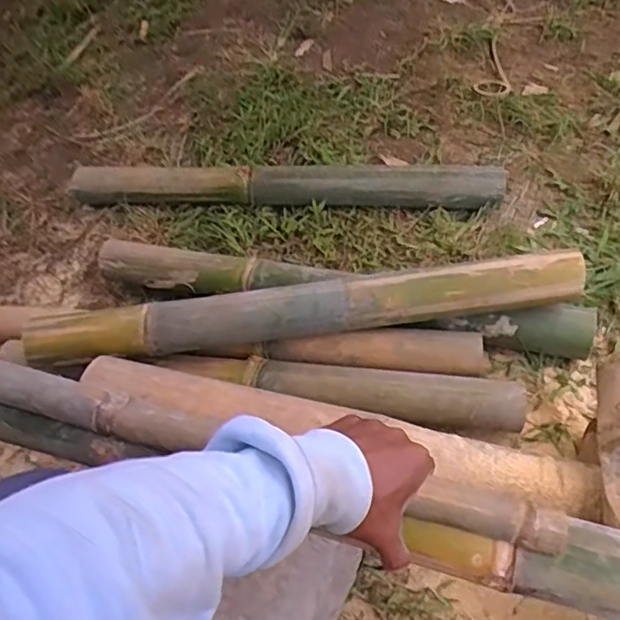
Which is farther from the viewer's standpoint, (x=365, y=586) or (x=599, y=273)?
(x=599, y=273)

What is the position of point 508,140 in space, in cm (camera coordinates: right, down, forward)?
(34.0, -29.1, 102.6)

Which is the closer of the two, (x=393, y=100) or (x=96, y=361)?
(x=96, y=361)

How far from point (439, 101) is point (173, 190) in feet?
1.634

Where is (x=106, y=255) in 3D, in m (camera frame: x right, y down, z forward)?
(-0.298, -0.080, 0.875)

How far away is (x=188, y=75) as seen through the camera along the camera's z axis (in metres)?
1.125

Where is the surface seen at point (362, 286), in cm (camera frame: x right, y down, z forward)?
(6.3, -2.8, 71.0)

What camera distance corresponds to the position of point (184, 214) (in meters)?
0.957

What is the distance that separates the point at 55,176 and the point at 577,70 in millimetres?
994

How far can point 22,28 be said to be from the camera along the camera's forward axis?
3.790 ft

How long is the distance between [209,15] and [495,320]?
2.953ft

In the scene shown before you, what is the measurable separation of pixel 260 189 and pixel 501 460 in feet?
1.750

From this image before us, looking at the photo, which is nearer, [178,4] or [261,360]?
[261,360]

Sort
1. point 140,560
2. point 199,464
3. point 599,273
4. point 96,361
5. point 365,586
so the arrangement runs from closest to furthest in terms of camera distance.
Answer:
1. point 140,560
2. point 199,464
3. point 365,586
4. point 96,361
5. point 599,273

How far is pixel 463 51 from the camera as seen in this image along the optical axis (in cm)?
112.3

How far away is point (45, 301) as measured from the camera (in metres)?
0.946

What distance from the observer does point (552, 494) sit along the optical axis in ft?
2.028

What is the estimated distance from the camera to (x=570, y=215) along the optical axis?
36.80 inches

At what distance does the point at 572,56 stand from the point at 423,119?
1.172 ft

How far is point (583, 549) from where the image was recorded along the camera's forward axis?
17.69 inches

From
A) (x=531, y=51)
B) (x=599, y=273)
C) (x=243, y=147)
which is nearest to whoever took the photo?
(x=599, y=273)

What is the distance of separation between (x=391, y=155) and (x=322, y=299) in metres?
0.407

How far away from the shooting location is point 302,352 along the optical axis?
0.788m
